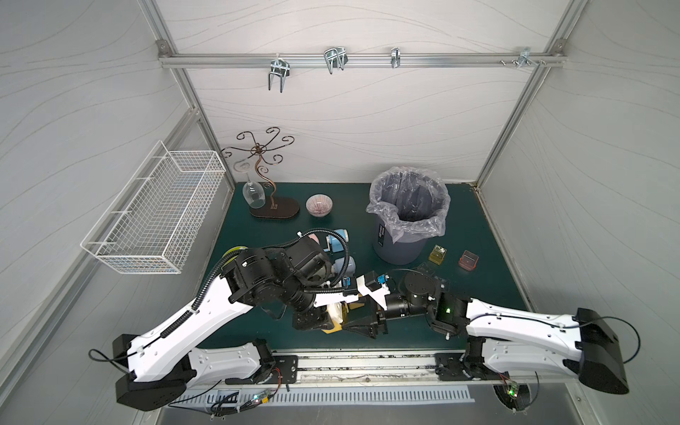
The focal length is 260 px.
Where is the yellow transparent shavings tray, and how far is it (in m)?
(437, 254), 0.995 m
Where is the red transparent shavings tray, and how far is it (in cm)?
(468, 261), 97.5 cm
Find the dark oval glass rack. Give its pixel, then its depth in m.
(287, 208), 1.133 m
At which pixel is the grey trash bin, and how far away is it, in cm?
(401, 253), 98.0 cm
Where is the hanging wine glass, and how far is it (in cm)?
(253, 194), 91.4 cm
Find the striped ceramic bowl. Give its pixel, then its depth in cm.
(318, 205), 113.5 cm
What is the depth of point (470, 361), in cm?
65.7
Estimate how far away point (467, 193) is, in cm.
122.1
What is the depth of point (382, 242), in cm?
89.9
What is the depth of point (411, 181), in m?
0.892
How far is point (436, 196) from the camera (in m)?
0.835
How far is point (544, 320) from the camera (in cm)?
47.1
